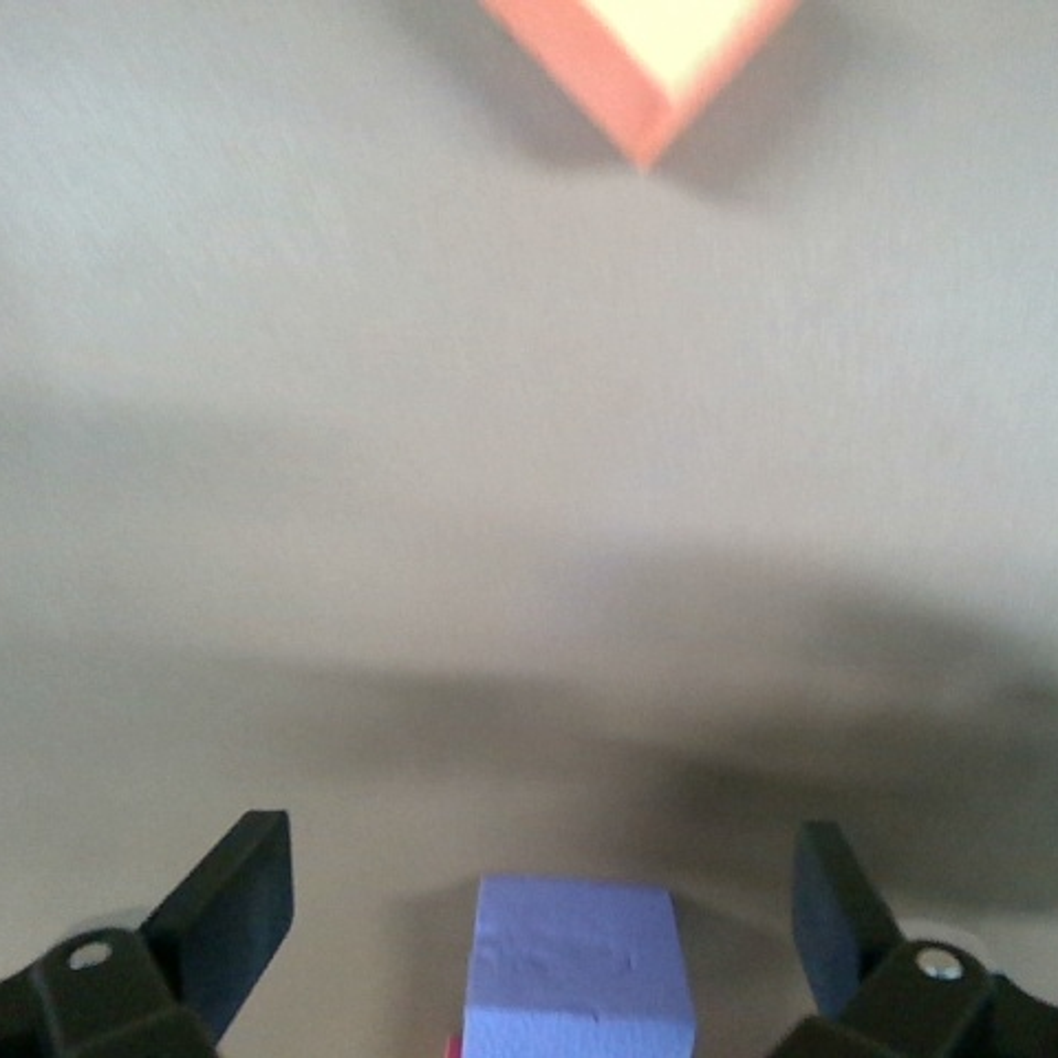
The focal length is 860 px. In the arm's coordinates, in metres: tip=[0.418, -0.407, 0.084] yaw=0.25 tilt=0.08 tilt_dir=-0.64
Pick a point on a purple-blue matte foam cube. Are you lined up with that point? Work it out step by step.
Purple-blue matte foam cube: at (578, 975)
Where the gripper would land: (546, 699)
Gap right in the picture: about 0.007 m
Gap up in the picture: about -0.063 m
Picture right, in the arm's axes = (cos(yaw), sin(yaw)) = (cos(0.25), sin(0.25)) = (0.969, 0.247)
Picture up, in the arm's axes = (-sin(yaw), cos(yaw)) = (-0.247, 0.969)
Move = gap right * picture right + gap up * picture up = 0.007 * (0.969, 0.247) + (-0.063) * (-0.247, 0.969) = (0.022, -0.059) m
New position = tip + move = (0.418, -0.407) + (0.022, -0.059) = (0.440, -0.466) m
Length of the move = sqrt(0.022^2 + (-0.059)^2) = 0.063 m
Lined up (within 0.02 m)? 0.063 >= 0.02, so no
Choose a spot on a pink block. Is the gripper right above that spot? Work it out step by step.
Pink block: at (642, 65)
Where the gripper would land: (546, 699)
Gap right in the picture: about 0.024 m
Gap up in the picture: about 0.156 m
Picture right, in the arm's axes = (cos(yaw), sin(yaw)) = (cos(0.25), sin(0.25)) = (0.969, 0.247)
Picture up, in the arm's axes = (-sin(yaw), cos(yaw)) = (-0.247, 0.969)
Move = gap right * picture right + gap up * picture up = 0.024 * (0.969, 0.247) + 0.156 * (-0.247, 0.969) = (-0.015, 0.157) m
New position = tip + move = (0.418, -0.407) + (-0.015, 0.157) = (0.403, -0.250) m
Length of the move = sqrt((-0.015)^2 + 0.157^2) = 0.158 m
Lined up (within 0.02 m)? 0.158 >= 0.02, so no
